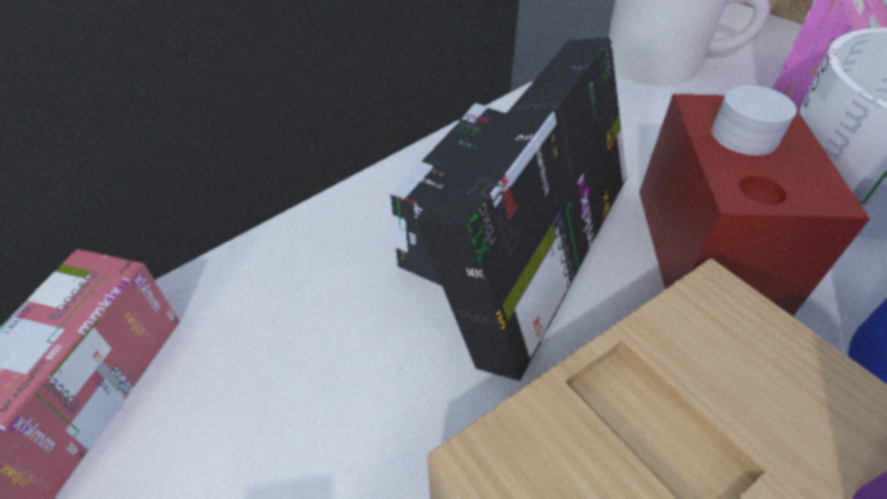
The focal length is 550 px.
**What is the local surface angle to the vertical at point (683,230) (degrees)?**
Around 0 deg.

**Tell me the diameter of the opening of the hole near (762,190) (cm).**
Around 1.7 centimeters.

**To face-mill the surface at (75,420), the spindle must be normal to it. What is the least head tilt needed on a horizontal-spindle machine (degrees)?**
Around 0 deg.

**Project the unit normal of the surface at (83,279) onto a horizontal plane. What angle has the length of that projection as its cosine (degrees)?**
Around 90 deg.

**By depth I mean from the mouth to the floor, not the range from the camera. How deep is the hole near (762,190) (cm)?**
Around 0.4 centimeters.

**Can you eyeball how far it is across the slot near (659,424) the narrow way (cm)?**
Around 2.7 centimeters.

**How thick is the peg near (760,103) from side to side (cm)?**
Around 2.8 centimeters.

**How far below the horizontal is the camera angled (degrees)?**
Around 47 deg.

